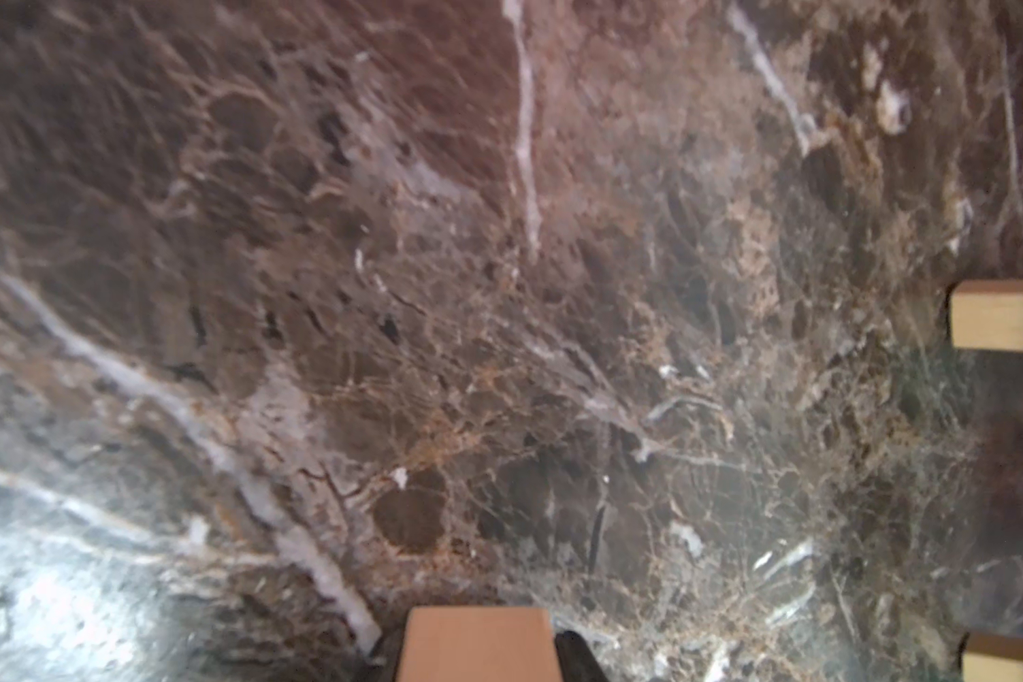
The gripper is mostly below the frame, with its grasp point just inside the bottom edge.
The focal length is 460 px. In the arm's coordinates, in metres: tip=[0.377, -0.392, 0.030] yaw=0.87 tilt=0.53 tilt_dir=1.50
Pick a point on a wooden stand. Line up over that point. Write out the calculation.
Wooden stand: at (1007, 315)
Going straight down, the gripper lands at: (473, 652)
Gap right in the picture ≈ 0.196 m
Gap up in the picture ≈ 0.064 m
Picture right, in the arm's axes = (cos(yaw), sin(yaw)) = (cos(0.87), sin(0.87)) = (0.645, 0.764)
Picture up, in the arm's axes = (-sin(yaw), cos(yaw)) = (-0.764, 0.645)
Move = gap right × picture right + gap up × picture up = 0.196 × (0.645, 0.764) + 0.064 × (-0.764, 0.645) = (0.078, 0.191) m
Goal = tip + move = (0.377, -0.392) + (0.078, 0.191) = (0.455, -0.201) m
Length of the move = √(0.078² + 0.191²) = 0.206 m
Already lined up (within 0.02 m)? 0.206 ≥ 0.02, so no
